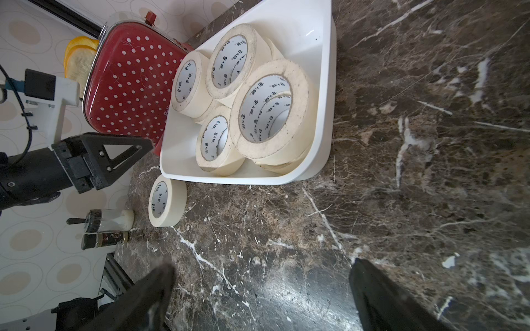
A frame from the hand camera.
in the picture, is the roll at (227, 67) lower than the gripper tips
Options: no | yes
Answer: no
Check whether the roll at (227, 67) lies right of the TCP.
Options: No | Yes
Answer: No
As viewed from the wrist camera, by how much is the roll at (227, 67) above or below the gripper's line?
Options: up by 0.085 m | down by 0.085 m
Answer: up by 0.085 m
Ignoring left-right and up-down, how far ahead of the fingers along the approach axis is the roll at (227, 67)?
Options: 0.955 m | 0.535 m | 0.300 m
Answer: 0.300 m
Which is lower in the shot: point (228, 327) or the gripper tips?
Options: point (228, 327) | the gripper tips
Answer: point (228, 327)
